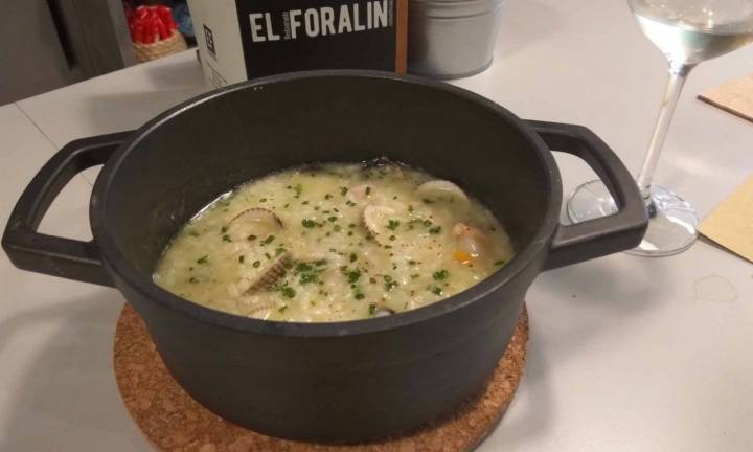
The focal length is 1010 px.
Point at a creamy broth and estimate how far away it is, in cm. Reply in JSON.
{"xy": [333, 245], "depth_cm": 53.8}
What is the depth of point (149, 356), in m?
0.50
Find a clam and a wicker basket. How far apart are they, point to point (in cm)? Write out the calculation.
Clam: pixel (254, 223), depth ≈ 54.6 cm
Wicker basket: pixel (160, 48), depth ≈ 110.7 cm
Offset across the image ≈ 25.8 cm
Depth offset = 110.7 - 54.6 = 56.1 cm
Distance = √(offset across the image² + depth offset²) = √(25.8² + 56.1²) = 61.7 cm
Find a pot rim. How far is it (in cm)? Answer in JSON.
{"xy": [320, 329], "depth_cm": 39.7}
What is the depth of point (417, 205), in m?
0.56
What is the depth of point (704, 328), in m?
0.53
